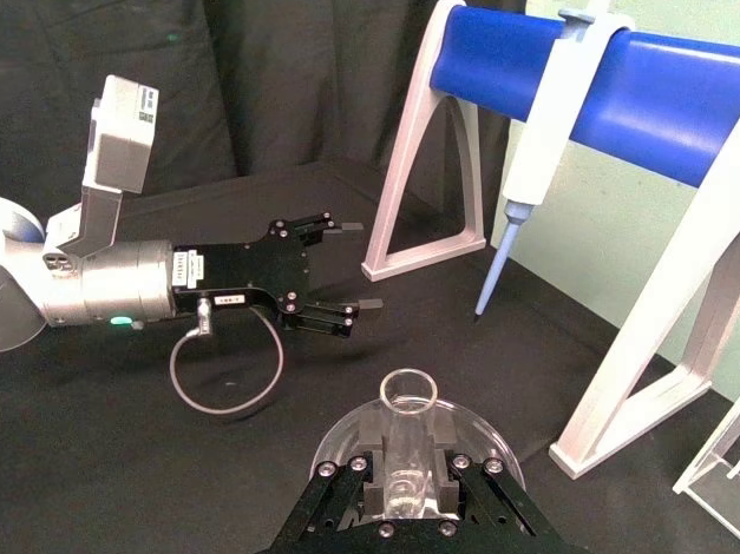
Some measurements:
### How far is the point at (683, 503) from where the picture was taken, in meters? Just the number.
0.317

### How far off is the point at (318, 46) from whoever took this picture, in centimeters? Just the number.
70.2

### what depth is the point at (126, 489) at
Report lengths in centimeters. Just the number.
32.1

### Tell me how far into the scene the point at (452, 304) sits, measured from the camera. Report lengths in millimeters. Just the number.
497

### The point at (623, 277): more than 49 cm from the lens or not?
yep

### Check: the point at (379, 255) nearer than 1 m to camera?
yep

